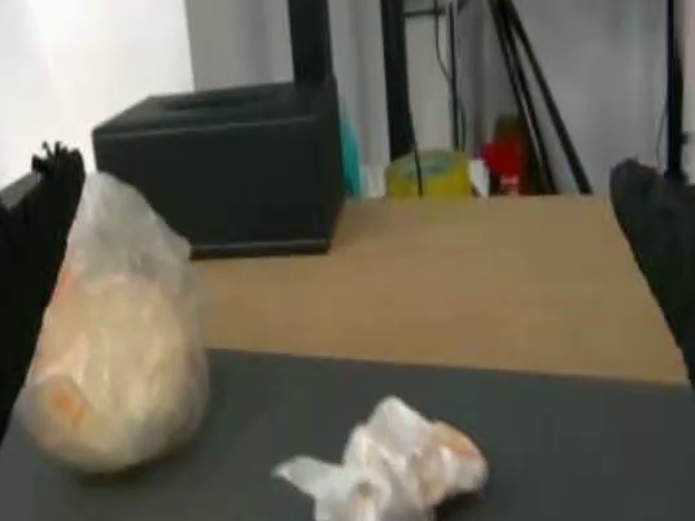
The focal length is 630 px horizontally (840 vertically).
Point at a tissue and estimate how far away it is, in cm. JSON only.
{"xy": [387, 473], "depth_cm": 25.2}
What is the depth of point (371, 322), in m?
0.418
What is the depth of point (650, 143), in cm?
251.0
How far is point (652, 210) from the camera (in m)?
0.109
